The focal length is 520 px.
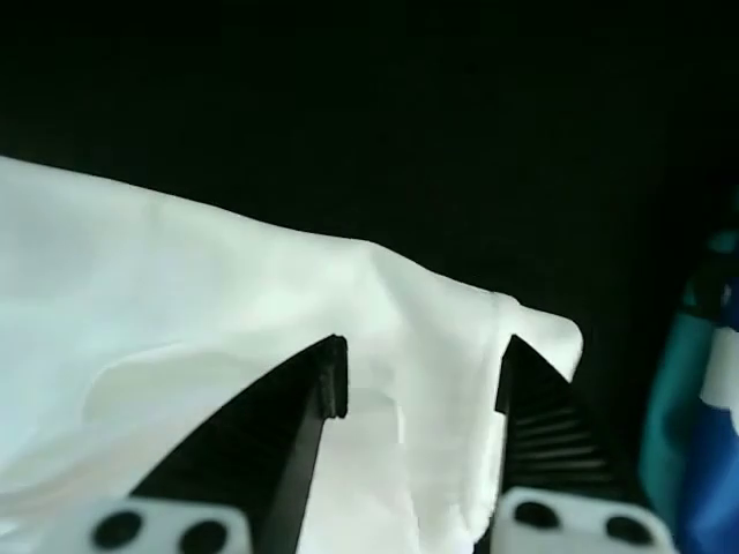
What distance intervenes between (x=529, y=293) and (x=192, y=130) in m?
0.115

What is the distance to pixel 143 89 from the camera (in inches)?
6.04

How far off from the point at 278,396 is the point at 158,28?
0.114 metres

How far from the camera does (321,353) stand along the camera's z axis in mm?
121

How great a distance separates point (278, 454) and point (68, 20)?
0.140m

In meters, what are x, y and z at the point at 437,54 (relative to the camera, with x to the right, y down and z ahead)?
(0.016, -0.065, 0.153)

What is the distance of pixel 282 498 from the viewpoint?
0.085 meters

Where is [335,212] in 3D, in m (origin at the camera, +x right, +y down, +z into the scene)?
(-0.014, -0.020, 0.160)

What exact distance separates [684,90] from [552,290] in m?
0.071

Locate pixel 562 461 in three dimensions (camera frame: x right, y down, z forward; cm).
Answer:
(3.0, 3.1, 8.7)

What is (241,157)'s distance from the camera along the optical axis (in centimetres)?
15.8

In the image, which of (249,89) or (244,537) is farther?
(249,89)

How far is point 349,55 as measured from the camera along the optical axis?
152mm

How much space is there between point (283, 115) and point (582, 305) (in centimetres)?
11.0

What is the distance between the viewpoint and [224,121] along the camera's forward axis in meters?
0.156

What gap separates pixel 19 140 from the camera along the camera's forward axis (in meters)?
0.156

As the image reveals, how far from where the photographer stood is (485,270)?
16.4cm

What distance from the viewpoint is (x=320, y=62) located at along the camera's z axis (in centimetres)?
15.3

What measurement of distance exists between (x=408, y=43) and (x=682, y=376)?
0.129 meters

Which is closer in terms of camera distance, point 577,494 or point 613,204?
point 577,494
